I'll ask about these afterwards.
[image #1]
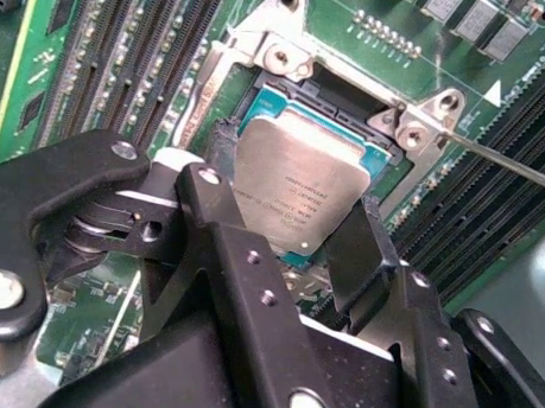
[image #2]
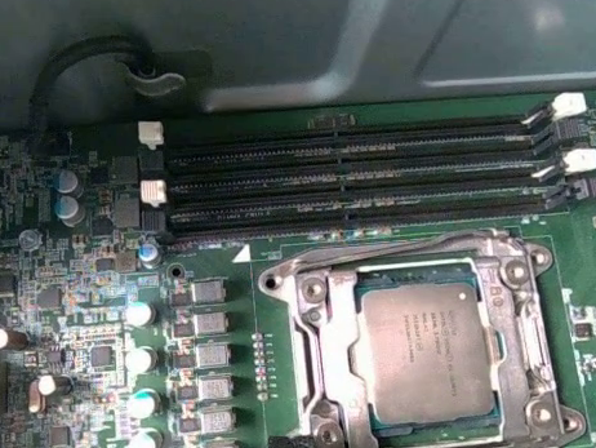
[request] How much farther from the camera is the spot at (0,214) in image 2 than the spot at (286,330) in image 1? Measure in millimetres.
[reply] 99 mm.
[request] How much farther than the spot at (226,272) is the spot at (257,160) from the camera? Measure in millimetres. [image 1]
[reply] 65 mm.
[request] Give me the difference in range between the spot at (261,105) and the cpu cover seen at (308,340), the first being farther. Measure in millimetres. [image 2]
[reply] 25 mm.
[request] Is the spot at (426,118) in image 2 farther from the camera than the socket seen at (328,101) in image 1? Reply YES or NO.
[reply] YES.
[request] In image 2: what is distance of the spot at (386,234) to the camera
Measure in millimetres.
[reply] 182 mm.
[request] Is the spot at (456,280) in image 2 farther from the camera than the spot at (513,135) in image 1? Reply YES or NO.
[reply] YES.
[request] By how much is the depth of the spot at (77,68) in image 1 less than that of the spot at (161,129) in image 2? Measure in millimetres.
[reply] 33 mm.
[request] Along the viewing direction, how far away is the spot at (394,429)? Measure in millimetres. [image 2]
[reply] 162 mm.
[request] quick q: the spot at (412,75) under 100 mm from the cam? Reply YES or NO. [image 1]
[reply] NO.
